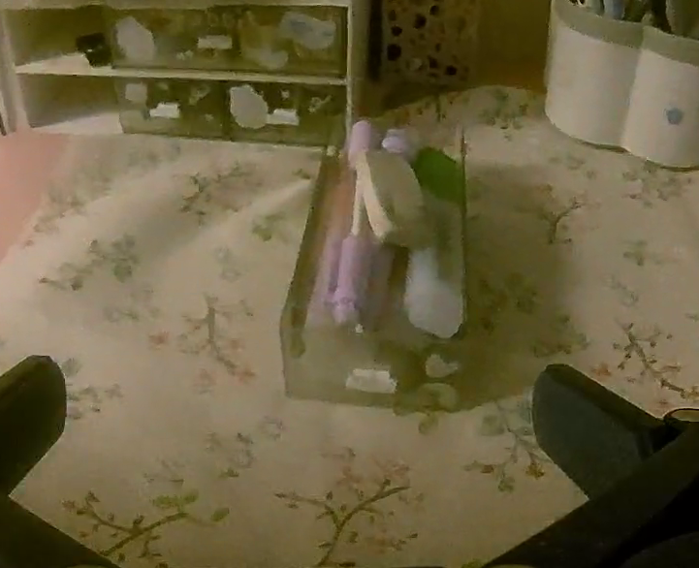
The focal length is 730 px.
Where in the image do you see a white pen holder, and how far from the camera (in mm)?

(646, 92), 408 mm

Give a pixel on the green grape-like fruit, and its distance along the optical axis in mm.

not in view

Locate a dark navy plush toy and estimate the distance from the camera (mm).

not in this picture

